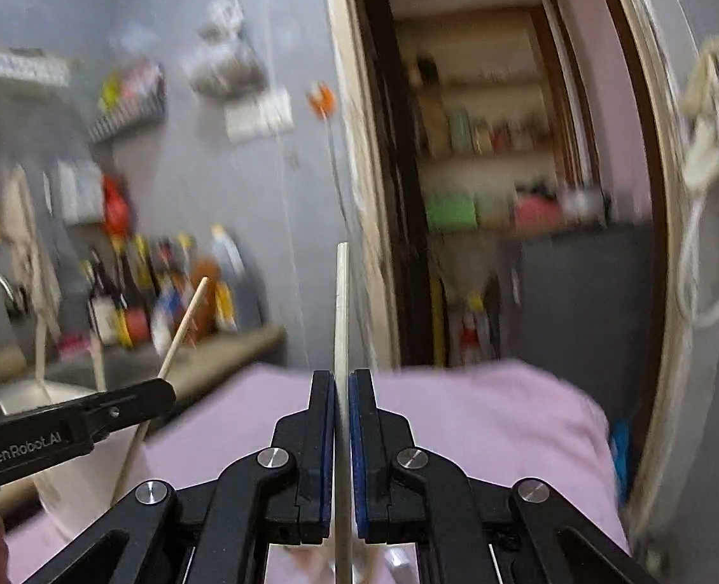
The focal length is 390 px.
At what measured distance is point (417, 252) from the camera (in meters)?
1.63

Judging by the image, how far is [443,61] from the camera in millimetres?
1876

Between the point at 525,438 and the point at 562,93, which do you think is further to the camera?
the point at 562,93

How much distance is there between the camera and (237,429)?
0.44 meters

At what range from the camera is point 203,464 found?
36.5cm

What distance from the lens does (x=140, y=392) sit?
0.16 meters

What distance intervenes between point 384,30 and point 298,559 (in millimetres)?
1827

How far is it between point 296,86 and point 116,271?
1.988 ft

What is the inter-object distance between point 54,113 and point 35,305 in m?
0.53

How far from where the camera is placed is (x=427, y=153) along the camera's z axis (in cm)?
195.5

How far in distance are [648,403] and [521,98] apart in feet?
5.53

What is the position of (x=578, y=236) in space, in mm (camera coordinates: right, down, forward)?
(646, -157, 1013)

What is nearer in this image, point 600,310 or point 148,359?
point 148,359

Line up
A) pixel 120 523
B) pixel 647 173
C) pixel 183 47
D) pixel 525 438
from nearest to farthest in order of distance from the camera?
1. pixel 120 523
2. pixel 525 438
3. pixel 183 47
4. pixel 647 173

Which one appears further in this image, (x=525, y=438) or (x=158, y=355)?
(x=158, y=355)

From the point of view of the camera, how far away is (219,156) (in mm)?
877

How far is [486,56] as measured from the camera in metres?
1.81

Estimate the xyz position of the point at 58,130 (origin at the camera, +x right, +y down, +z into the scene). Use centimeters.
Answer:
(-82.1, -44.3, 77.0)

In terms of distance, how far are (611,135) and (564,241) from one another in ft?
2.34

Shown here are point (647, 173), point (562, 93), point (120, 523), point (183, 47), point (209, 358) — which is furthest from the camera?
point (562, 93)

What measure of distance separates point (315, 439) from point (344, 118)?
31.59 inches

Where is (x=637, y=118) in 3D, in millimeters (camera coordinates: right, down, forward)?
(955, -572, 977)

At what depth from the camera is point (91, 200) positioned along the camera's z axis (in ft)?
2.77
